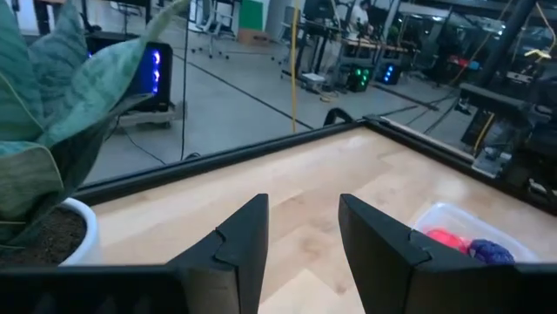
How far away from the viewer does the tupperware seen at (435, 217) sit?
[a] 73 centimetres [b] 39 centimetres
[b]
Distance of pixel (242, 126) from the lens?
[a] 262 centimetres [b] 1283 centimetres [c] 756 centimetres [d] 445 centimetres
[a]
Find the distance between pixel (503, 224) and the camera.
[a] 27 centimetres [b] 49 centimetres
[b]
